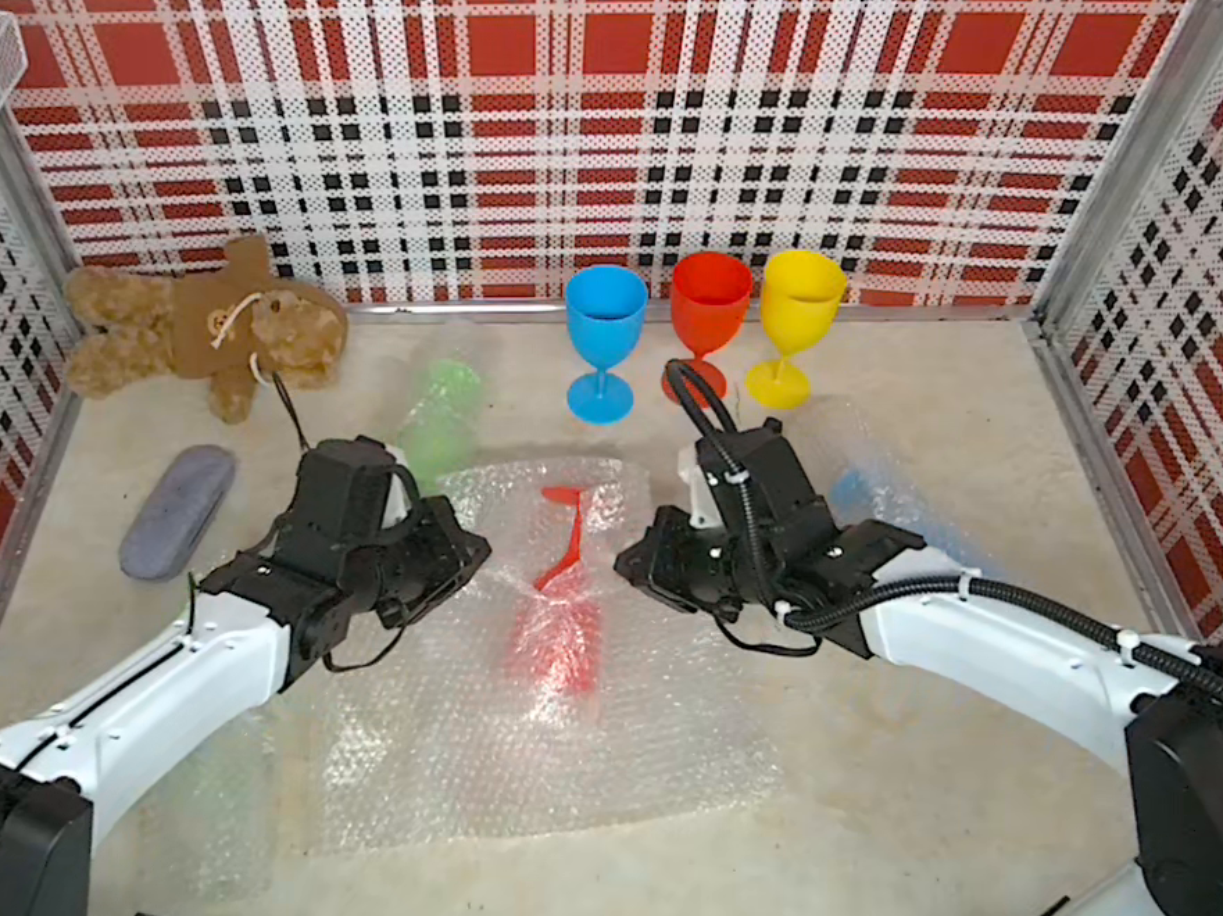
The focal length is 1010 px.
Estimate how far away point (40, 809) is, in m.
0.43
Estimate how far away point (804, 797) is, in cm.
87.6
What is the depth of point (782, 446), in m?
0.69
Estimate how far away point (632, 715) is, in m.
0.89
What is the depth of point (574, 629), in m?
0.83
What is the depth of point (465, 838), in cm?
81.4
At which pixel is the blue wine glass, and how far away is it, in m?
(600, 397), 1.146 m
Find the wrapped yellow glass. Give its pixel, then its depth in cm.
(796, 319), 105.3 cm
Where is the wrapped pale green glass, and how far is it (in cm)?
(224, 801), 78.7 cm
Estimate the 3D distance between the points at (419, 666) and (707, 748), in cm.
25.8
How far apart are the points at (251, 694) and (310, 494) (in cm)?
13.7
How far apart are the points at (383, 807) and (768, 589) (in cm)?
38.9
